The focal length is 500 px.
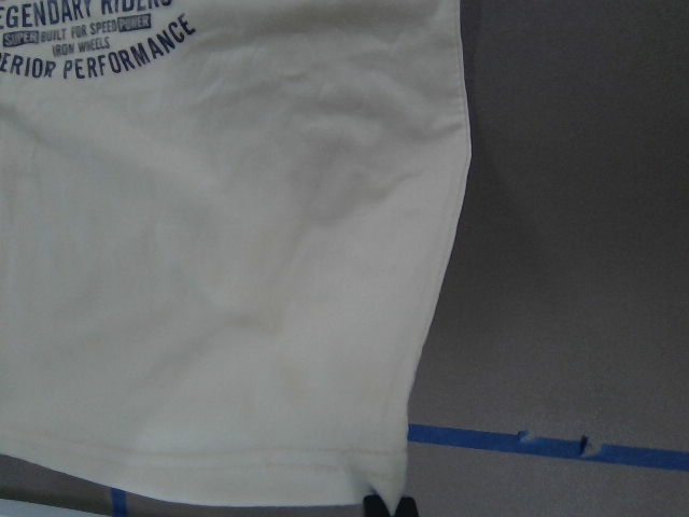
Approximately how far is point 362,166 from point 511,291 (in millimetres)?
95

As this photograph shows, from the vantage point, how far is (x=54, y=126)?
0.27 metres

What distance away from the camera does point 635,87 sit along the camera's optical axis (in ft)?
0.72

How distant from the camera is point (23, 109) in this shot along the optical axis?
0.27 metres

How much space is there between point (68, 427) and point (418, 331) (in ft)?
0.67

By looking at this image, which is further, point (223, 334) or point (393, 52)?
point (223, 334)

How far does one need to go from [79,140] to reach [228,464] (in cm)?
18.7

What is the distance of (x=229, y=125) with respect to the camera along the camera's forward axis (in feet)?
0.83

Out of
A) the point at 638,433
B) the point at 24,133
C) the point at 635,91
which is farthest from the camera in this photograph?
the point at 24,133

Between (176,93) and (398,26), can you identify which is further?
(176,93)

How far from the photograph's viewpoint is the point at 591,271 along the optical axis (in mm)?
235

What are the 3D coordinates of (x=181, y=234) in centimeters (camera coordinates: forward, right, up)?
(26.1, -8.6, 1.2)

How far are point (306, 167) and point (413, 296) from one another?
0.271 feet

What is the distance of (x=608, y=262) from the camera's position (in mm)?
233

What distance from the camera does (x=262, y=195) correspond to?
25.2cm

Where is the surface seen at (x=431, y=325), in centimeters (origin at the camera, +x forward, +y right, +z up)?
(25.3, 4.3, -3.5)

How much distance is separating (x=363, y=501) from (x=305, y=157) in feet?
0.51

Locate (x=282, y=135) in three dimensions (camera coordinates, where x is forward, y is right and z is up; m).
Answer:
(0.248, -0.031, 0.061)

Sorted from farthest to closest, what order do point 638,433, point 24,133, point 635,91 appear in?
point 24,133 → point 638,433 → point 635,91

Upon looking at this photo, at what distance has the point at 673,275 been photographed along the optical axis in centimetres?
22.9

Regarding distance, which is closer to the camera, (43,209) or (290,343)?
(290,343)

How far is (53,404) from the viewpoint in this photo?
28.2cm

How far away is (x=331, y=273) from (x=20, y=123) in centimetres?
19.1
